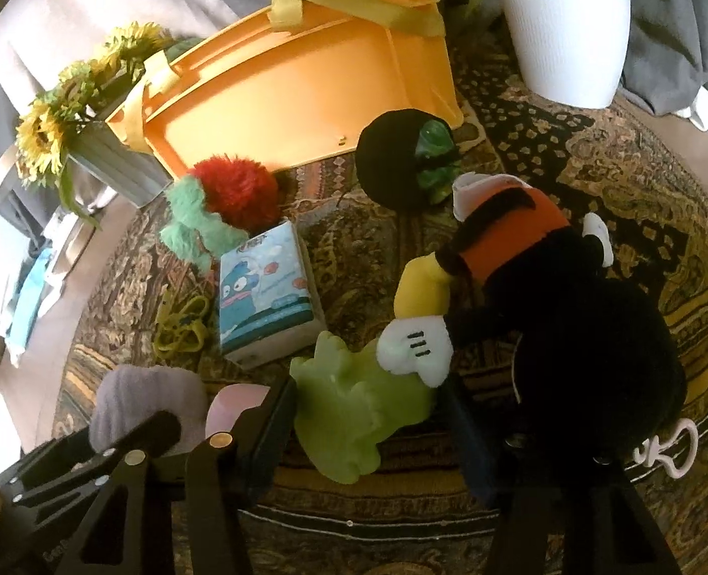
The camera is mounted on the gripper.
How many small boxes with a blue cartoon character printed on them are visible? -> There is one such box visible.
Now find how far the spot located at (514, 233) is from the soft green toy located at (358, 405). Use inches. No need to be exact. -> 3 inches
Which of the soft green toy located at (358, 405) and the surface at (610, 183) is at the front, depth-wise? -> the soft green toy located at (358, 405)
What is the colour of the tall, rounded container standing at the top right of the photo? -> White
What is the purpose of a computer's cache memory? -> Cache memory stores frequently used data so that the processor can access it more quickly.
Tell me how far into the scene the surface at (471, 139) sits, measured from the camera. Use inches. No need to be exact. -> 8 inches
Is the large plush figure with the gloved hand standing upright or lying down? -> The large plush figure is lying down.
